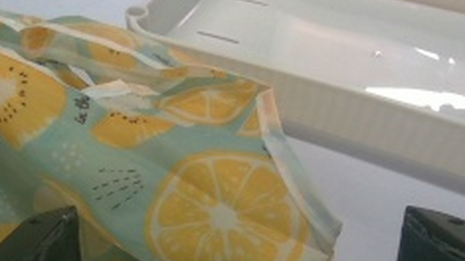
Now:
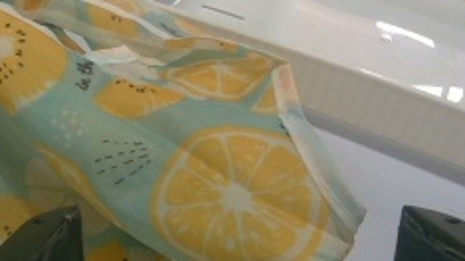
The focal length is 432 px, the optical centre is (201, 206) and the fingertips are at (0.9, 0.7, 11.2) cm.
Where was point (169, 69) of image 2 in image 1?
[163, 98]
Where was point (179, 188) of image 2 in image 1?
[170, 210]
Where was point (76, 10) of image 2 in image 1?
[77, 47]
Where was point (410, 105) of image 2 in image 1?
[399, 118]
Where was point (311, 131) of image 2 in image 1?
[290, 151]
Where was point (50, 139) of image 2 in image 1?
[52, 170]
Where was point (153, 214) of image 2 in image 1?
[148, 235]
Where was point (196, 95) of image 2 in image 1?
[186, 122]
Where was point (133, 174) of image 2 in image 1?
[128, 200]
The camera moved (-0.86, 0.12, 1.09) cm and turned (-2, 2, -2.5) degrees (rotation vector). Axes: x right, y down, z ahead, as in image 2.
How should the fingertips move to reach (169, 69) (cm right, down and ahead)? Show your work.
In image 1: (163, 98)
Lens distortion: small
With the camera's turn undone = (163, 98) rotated by (2, -2, 2.5) degrees = (152, 80)
Parallax in x = 152 − 169 = -17 px
Pixels from centre = 152 − 201 = -49 px
Depth = (focal length × move right − pixels from centre × move ahead) / parallax = (432 × (-0.86) − (-49) × 1.09) / (-17) = (-371.52 − (-53.41)) / (-17) = -318.11 / (-17) = 18.7 cm
Right of the camera = (x − centre x) × depth / focal length = (169 − 201) × 18.7 / 432 = -1.4 cm
Down from the camera = (y − centre y) × depth / focal length = (69 − 206) × 18.7 / 432 = -5.9 cm
From the fingertips = (right, down, depth) − fingertips = (-1.4, -5.9, 18.7) − (0.9, 0.7, 11.2) = (-2.3, -6.6, 7.5) cm
Between the fingers? no
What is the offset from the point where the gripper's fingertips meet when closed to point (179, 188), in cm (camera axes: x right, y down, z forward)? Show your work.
In image 1: (170, 210)
Lens distortion: small
With the camera's turn undone = (170, 210) rotated by (2, -2, 2.5) degrees = (155, 193)
Parallax in x = 155 − 179 = -24 px
Pixels from centre = 155 − 201 = -46 px
Depth = (focal length × move right − pixels from centre × move ahead) / parallax = (432 × (-0.86) − (-46) × 1.09) / (-24) = (-371.52 − (-50.14)) / (-24) = -321.38 / (-24) = 13.4 cm
Right of the camera = (x − centre x) × depth / focal length = (179 − 201) × 13.4 / 432 = -0.7 cm
Down from the camera = (y − centre y) × depth / focal length = (188 − 206) × 13.4 / 432 = -0.6 cm
From the fingertips = (right, down, depth) − fingertips = (-0.7, -0.6, 13.4) − (0.9, 0.7, 11.2) = (-1.6, -1.3, 2.2) cm
Between the fingers? no
